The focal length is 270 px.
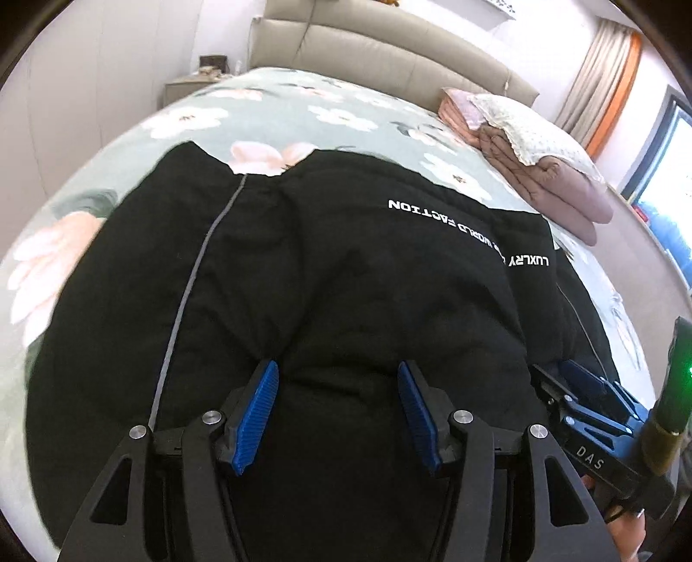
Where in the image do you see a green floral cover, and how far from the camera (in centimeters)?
(260, 113), 48.3 centimeters

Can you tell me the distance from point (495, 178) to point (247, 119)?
798 mm

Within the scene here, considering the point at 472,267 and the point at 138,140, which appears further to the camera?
the point at 138,140

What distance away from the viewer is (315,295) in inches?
4.99

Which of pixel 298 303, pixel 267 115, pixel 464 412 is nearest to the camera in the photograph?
pixel 464 412

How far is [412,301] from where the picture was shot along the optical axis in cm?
12.8

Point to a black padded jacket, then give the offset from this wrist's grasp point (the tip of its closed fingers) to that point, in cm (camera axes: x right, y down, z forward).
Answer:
(346,260), offset (0.3, -5.2, 0.1)

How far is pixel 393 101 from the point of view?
1140mm

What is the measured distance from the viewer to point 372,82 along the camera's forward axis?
121.0cm

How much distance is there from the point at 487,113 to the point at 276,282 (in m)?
1.42

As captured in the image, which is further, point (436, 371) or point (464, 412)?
point (436, 371)

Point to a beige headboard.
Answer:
(368, 52)

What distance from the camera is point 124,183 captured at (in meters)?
0.24

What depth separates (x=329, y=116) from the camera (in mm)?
577

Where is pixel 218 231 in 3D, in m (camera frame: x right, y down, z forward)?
(-0.071, -0.037, 0.140)

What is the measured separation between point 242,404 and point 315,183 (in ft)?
0.43

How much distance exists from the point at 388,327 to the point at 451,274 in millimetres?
51

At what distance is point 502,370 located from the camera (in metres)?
0.12

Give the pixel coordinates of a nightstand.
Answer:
(190,84)

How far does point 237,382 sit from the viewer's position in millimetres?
108

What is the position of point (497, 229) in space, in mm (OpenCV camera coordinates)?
(141, -59, 207)
